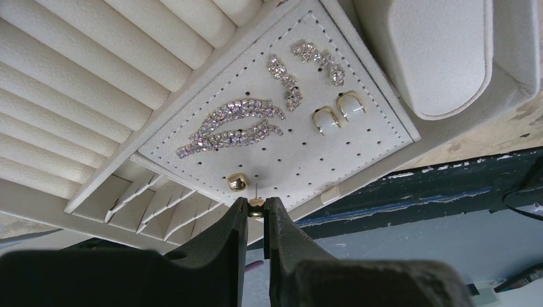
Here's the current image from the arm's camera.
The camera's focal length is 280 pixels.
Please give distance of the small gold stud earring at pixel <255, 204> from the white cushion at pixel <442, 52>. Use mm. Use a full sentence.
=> Going straight from the small gold stud earring at pixel <255, 204> to the white cushion at pixel <442, 52> covers 102 mm.
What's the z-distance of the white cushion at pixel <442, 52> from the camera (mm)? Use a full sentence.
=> From the viewpoint of this photo, the white cushion at pixel <442, 52> is 99 mm away.
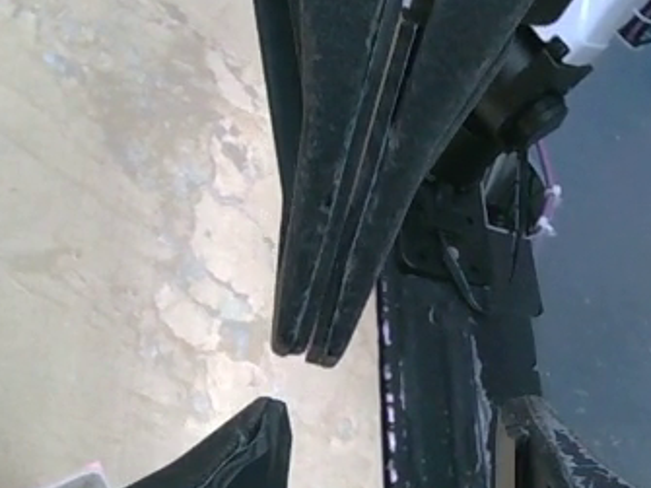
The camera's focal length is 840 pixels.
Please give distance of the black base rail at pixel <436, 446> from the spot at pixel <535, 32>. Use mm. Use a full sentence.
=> Going straight from the black base rail at pixel <436, 446> to the spot at pixel <535, 32> covers 244 mm.
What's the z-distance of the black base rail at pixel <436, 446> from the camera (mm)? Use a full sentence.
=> From the viewpoint of this photo, the black base rail at pixel <436, 446> is 479 mm away.
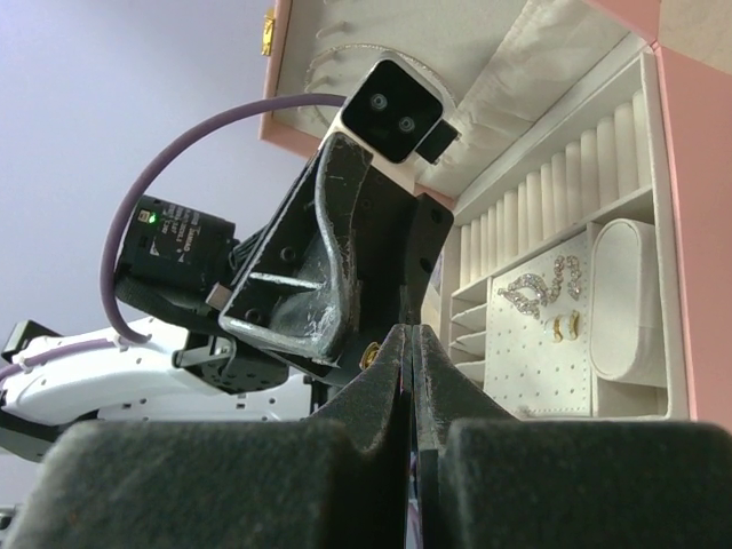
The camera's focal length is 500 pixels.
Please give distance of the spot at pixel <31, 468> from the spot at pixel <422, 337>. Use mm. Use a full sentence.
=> Going straight from the spot at pixel <31, 468> to the spot at pixel <422, 337> covers 1057 mm.
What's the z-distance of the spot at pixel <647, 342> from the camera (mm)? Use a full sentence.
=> From the viewpoint of this photo, the spot at pixel <647, 342> is 186 mm away.
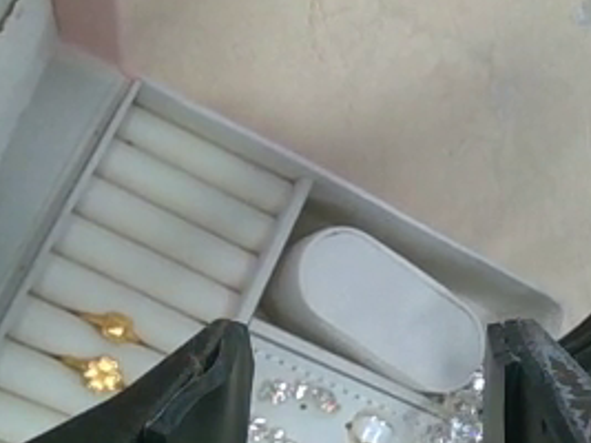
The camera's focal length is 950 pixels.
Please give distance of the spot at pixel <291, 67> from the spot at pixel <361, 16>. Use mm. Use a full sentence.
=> Going straight from the spot at pixel <291, 67> to the spot at pixel <361, 16> covers 43 mm.
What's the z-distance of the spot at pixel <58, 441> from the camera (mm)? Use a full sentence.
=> From the viewpoint of this photo, the spot at pixel <58, 441> is 98 mm away.
